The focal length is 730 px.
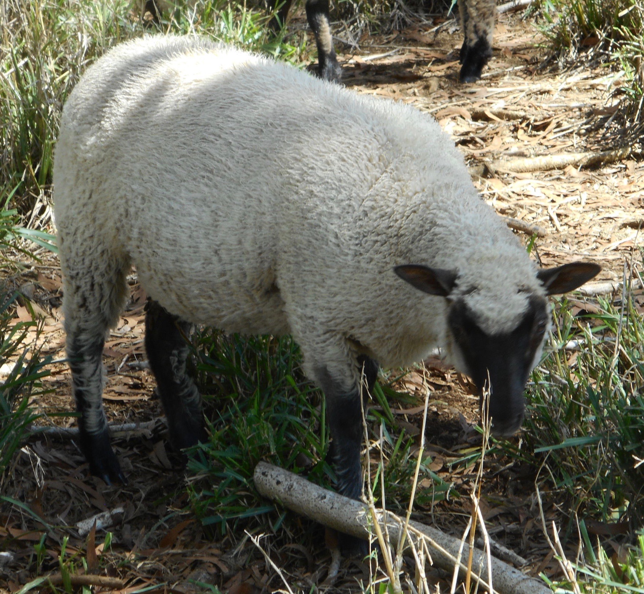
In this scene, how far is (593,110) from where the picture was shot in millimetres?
6828

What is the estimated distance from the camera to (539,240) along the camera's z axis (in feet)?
17.7

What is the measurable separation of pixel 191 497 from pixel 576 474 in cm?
185

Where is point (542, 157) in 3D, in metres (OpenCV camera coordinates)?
(1.91, -1.21, 6.35)

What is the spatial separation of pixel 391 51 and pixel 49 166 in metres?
4.98

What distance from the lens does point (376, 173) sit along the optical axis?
3.22 meters

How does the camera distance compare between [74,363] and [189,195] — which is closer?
[189,195]

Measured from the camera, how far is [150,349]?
438cm

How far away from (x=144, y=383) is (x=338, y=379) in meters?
2.08

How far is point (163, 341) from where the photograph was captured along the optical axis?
433 centimetres

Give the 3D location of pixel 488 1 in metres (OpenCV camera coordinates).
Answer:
(1.79, -3.16, 7.82)

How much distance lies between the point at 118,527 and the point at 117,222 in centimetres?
160

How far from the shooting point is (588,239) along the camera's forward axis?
212 inches

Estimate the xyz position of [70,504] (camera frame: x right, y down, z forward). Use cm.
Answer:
(-133, 110, 386)

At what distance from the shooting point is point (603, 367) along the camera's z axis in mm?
3410

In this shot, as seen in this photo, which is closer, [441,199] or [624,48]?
[441,199]

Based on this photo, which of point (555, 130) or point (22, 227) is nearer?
point (22, 227)

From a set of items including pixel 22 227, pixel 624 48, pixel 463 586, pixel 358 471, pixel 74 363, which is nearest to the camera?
pixel 463 586

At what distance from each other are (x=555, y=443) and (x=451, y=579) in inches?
34.0

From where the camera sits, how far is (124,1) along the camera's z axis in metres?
7.06

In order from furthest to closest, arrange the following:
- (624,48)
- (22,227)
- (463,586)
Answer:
(624,48) > (22,227) > (463,586)

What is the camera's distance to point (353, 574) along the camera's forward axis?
340cm

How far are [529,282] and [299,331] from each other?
1041 millimetres
